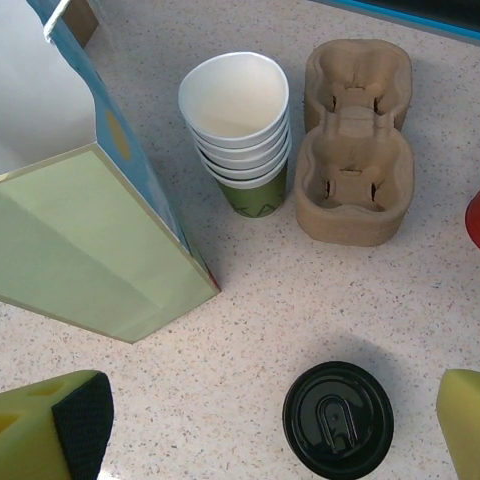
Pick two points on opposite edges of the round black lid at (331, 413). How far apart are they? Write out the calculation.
True size: about 8.9 cm
Endpoints: (297, 379), (380, 461)
Size in the image = sqrt((380 - 297)^2 + (461 - 379)^2) = 117 px
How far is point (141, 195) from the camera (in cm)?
22.6
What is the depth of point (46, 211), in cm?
20.0
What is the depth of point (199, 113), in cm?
32.9
